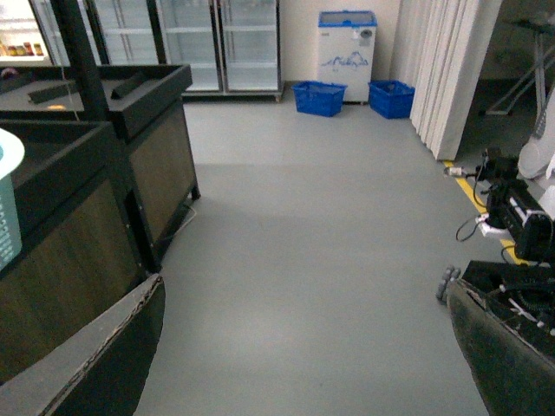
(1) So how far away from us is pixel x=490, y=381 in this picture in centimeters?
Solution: Depth: 8.2 cm.
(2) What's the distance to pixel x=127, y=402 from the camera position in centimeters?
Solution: 8.0 cm, roughly.
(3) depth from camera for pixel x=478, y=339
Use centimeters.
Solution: About 8.6 cm.
